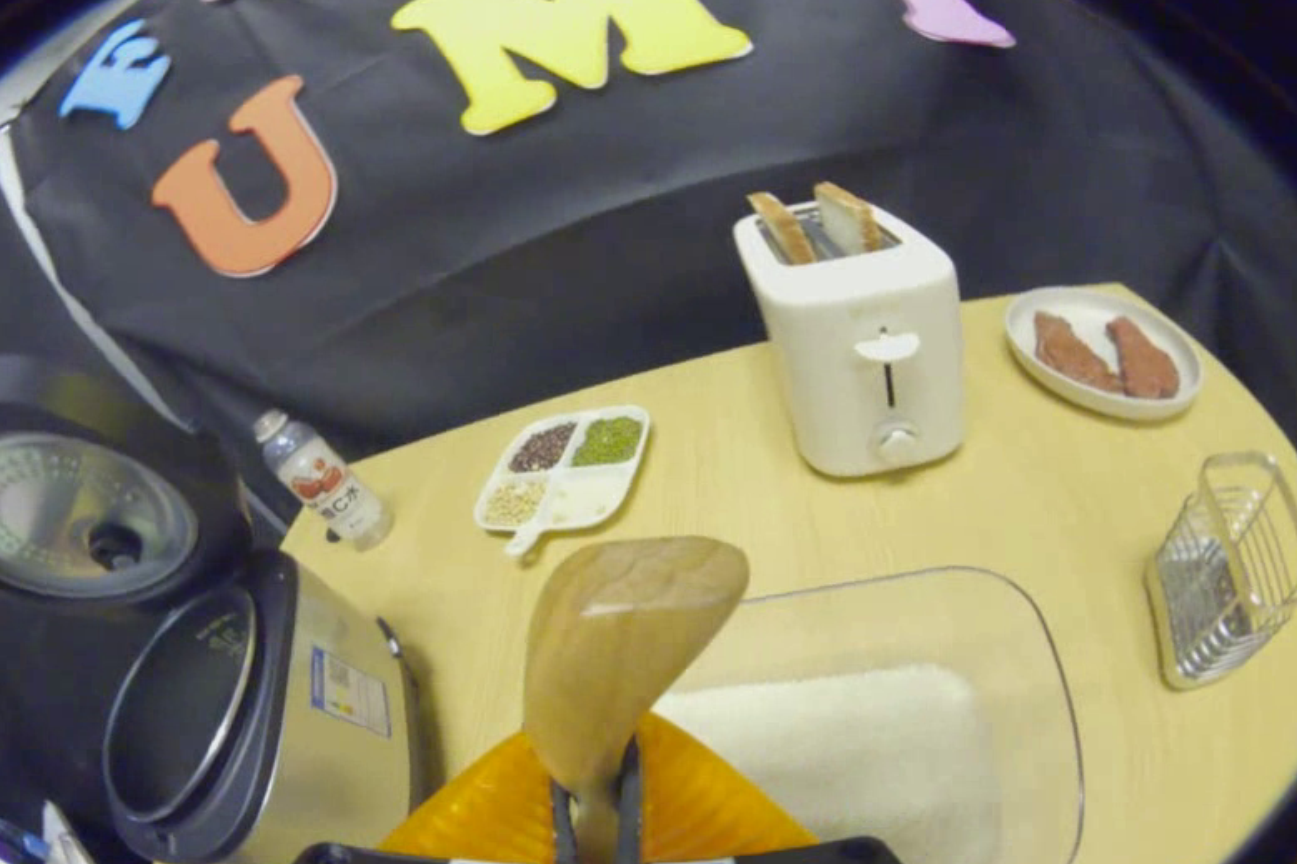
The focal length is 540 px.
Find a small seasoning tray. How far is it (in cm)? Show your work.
Location: (560, 481)
Edge pixels: (474, 513), (648, 436)
Size in the image = √((648 - 474)² + (513 - 436)²) = 190 px
Physical size ≈ 18.5 cm
Distance from the camera = focal length · physical size / size in the image = 540 · 18.5 / 190 = 52.6 cm
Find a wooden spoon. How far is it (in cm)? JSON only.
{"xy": [641, 593], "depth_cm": 8.2}
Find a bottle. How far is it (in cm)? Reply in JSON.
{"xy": [302, 456], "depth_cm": 46.0}
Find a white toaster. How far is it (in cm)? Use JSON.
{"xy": [864, 318], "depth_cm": 25.8}
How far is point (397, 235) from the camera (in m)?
0.573
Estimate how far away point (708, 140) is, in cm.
47.0
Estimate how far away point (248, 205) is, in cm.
51.5
